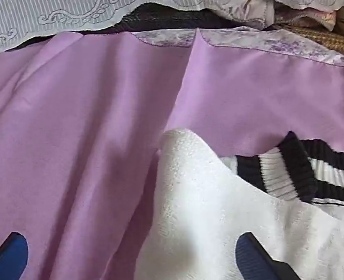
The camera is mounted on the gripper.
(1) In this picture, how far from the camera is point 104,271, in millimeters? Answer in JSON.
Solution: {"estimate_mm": 134}
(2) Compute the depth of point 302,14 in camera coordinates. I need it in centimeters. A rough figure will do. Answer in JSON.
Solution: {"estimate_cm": 43}
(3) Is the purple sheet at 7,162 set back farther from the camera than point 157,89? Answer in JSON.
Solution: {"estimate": false}
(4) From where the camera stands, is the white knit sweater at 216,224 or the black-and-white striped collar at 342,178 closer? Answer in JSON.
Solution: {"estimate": "white knit sweater"}
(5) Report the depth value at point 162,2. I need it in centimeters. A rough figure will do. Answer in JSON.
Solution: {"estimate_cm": 45}
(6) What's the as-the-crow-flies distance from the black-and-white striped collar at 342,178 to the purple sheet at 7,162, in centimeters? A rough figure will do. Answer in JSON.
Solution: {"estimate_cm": 31}
